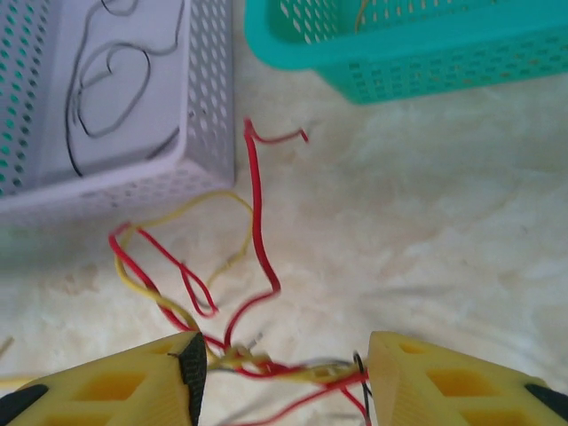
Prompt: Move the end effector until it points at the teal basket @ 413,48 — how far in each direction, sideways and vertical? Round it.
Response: Right 0.05 metres, then up 0.07 metres

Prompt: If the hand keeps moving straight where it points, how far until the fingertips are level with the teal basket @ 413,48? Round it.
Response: ~0.09 metres

